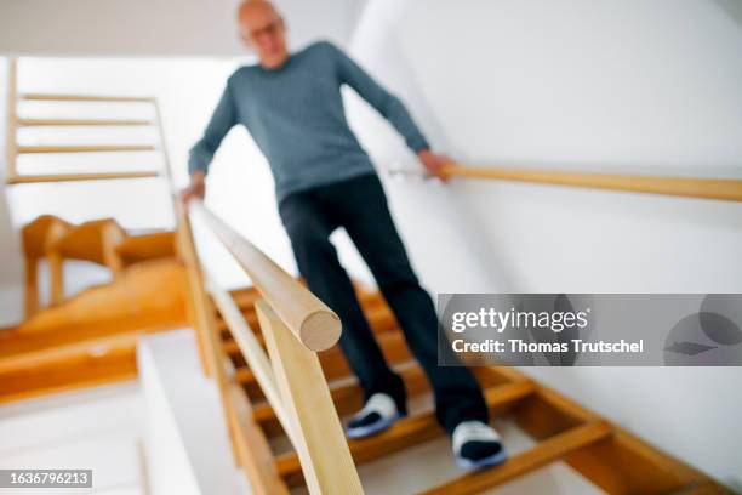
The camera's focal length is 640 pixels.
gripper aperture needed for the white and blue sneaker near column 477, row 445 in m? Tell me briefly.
Around 0.12 meters across.
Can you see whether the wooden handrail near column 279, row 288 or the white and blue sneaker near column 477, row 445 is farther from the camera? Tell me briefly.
the white and blue sneaker
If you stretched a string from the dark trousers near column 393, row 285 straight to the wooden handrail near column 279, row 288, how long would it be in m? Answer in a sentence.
They're about 0.89 meters apart.
